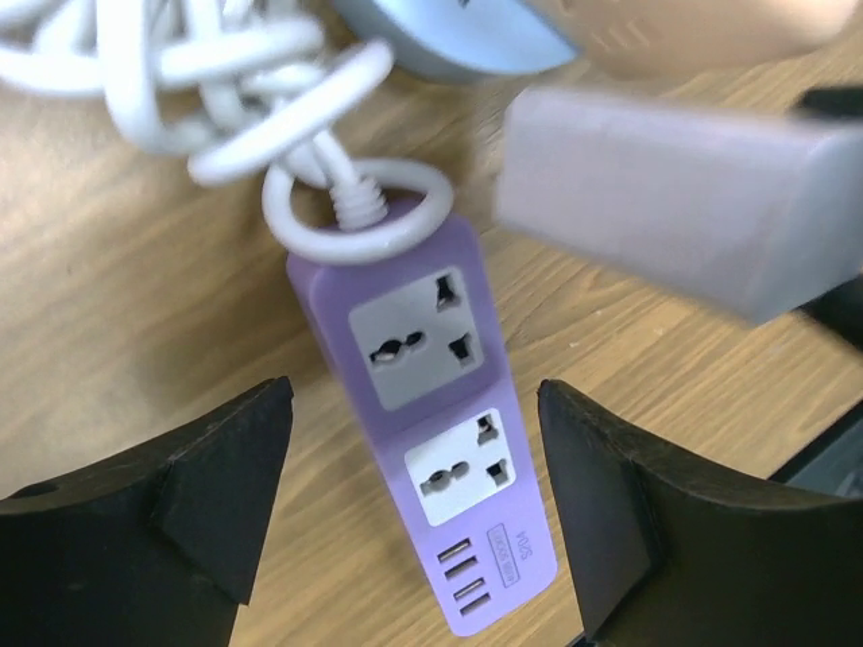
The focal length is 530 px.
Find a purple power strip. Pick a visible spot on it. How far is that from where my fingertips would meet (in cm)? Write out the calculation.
Where the fingertips would meet: at (414, 388), depth ≈ 14.9 cm
Purple power strip: at (490, 558), depth ≈ 18.8 cm
Ahead = object depth − fingertip depth = 18.8 − 14.9 = 3.9 cm
Right of the fingertips ≈ 2.5 cm
Down from the fingertips ≈ 6.5 cm
Distance = √(ahead² + right² + down²) = √(3.9² + 2.5² + 6.5²) = 8.0 cm
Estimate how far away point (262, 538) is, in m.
0.127
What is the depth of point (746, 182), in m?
0.074
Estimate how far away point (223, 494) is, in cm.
10.3
